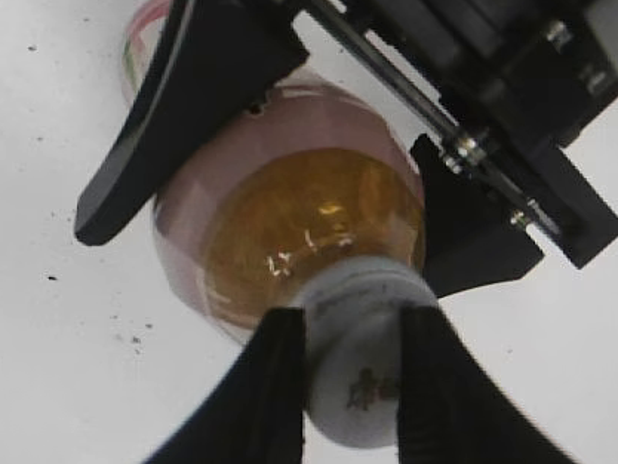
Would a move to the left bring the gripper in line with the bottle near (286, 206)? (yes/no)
yes
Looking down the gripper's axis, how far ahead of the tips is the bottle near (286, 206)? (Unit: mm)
20
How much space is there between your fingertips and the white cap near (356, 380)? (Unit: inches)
0.4
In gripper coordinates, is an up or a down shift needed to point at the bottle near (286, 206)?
up
